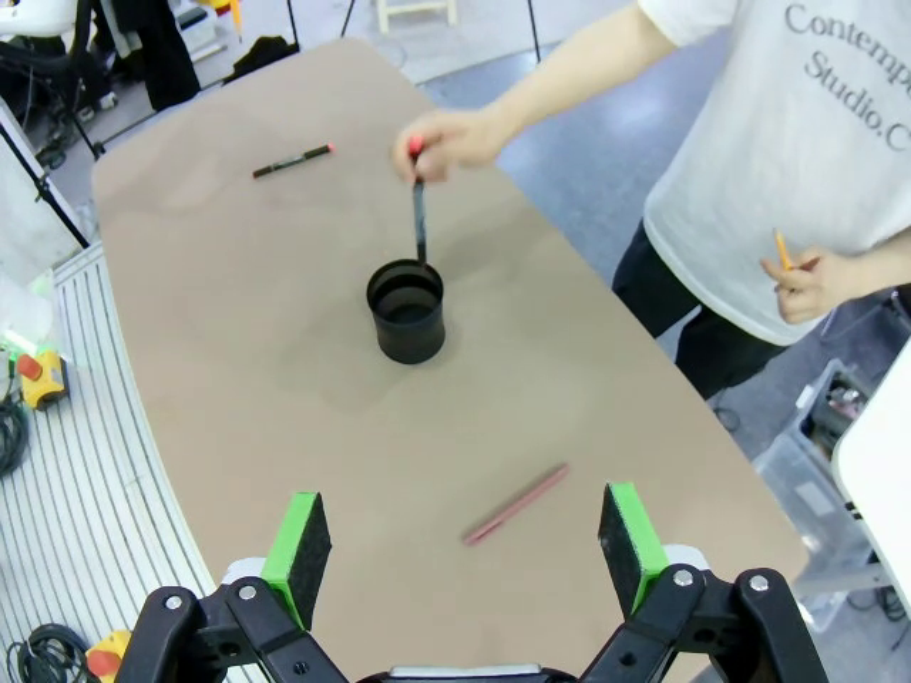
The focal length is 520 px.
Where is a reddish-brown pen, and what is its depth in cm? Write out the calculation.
Location: (515, 503)
Endpoints: (466, 542), (568, 465)
Span in the image = √((568 - 466)² + (542 - 465)²) = 128 px
True span ≈ 13.9 cm
Distance = focal length × true span / span in the image = 520 × 13.9 / 128 = 56.5 cm
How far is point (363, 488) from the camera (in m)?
0.546
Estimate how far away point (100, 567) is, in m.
0.612
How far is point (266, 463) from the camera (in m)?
0.556
